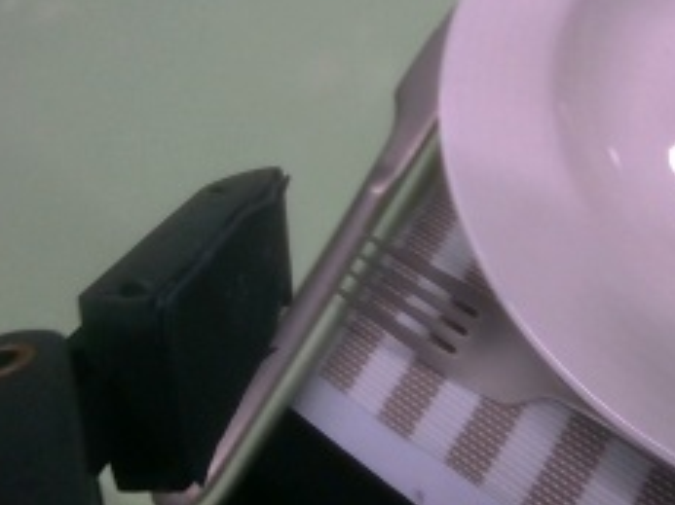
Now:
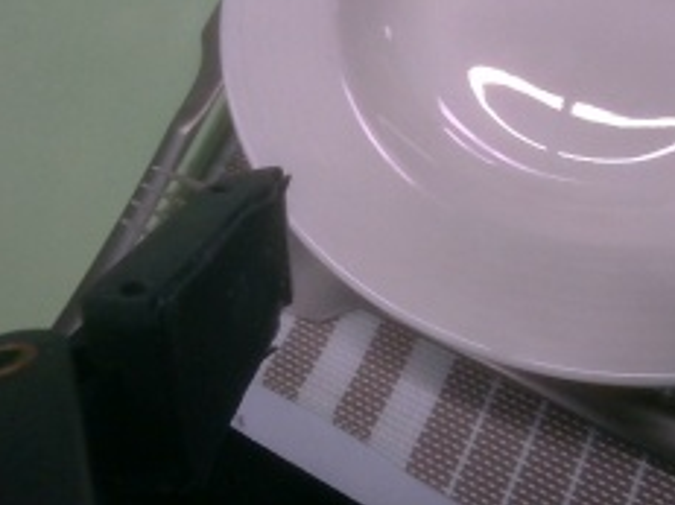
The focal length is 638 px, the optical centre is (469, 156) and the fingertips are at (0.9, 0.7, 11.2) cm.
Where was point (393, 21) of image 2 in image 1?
[602, 86]
